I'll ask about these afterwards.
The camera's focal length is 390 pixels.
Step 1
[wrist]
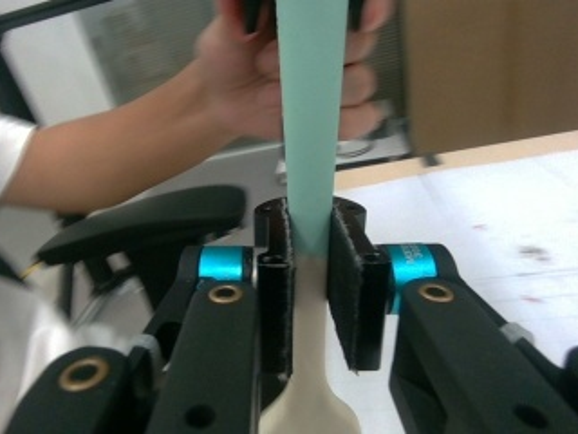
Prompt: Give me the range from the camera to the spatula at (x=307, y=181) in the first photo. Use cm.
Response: Maybe 9.1 cm.

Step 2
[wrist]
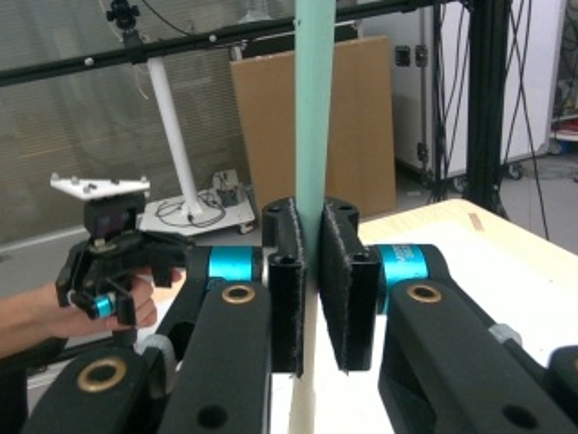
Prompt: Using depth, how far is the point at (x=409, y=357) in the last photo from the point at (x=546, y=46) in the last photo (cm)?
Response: Around 265.4 cm.

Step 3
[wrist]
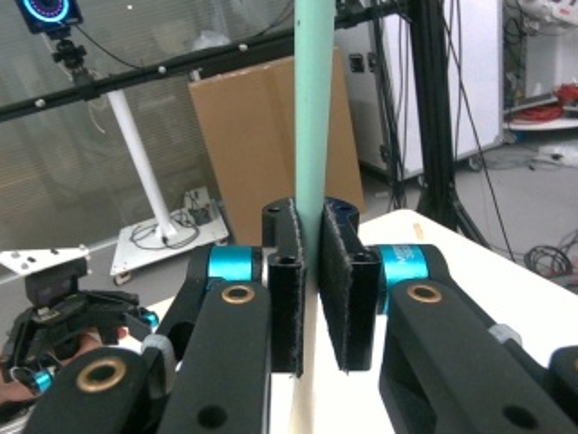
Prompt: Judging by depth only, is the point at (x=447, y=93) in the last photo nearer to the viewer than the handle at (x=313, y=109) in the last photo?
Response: no

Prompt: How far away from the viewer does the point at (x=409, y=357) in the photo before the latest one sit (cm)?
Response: Estimated at 6.4 cm.

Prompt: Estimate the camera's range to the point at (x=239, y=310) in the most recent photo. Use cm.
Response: 6.5 cm, roughly.

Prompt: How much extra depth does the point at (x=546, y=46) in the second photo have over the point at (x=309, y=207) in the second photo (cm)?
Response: Around 206.0 cm, I think.

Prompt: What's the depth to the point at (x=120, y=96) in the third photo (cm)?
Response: 199.7 cm.

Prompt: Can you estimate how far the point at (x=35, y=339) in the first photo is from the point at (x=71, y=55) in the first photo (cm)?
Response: Around 282.0 cm.

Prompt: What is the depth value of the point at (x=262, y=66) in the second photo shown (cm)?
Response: Maybe 186.0 cm.

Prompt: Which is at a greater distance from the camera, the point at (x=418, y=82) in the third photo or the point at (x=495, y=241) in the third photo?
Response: The point at (x=495, y=241) in the third photo is the more distant one.

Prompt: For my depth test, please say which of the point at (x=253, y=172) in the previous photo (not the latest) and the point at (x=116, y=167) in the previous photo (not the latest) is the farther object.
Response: The point at (x=116, y=167) in the previous photo (not the latest), it's more distant.

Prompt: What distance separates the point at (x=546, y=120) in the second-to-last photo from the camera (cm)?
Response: Depth: 230.5 cm.

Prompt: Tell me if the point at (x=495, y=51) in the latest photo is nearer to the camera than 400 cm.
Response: yes

